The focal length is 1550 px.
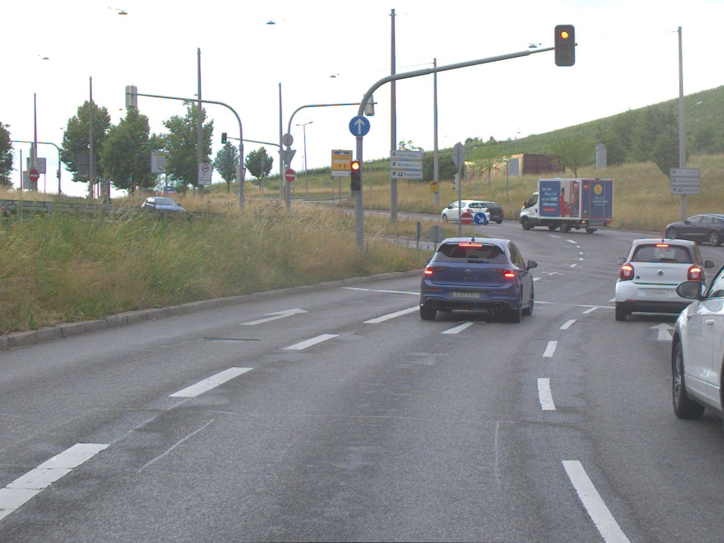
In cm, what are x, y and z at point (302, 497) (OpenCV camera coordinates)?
(-34, 130, 899)

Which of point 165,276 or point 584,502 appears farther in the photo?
point 165,276

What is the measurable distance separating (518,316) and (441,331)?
4.32m

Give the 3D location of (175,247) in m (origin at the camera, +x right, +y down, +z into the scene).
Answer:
(-3.31, -0.43, 27.48)

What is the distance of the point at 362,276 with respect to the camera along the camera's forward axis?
39.1 meters

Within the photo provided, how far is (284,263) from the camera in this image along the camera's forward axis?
3412 centimetres

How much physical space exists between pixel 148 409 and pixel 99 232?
46.3 ft

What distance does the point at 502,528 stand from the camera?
8.13 m

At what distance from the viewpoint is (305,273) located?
34.8m

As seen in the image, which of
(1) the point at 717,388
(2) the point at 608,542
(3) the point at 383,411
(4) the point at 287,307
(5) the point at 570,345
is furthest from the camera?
(4) the point at 287,307

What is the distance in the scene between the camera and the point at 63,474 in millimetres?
9512

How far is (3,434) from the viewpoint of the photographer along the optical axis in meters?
11.4

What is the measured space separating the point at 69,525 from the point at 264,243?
2586cm

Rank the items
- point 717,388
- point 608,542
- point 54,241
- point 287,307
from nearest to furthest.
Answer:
point 608,542
point 717,388
point 54,241
point 287,307

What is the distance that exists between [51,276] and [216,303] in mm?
5090

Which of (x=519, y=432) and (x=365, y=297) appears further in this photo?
(x=365, y=297)

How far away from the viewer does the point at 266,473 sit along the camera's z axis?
987 cm

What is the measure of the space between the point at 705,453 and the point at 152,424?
13.7 ft

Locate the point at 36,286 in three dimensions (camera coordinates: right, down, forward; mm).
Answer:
(-4542, 202, 21632)

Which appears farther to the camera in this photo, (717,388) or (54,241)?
(54,241)

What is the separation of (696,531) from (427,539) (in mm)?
1427

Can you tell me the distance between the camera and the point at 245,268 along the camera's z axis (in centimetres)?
3157

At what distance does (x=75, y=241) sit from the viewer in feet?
83.8
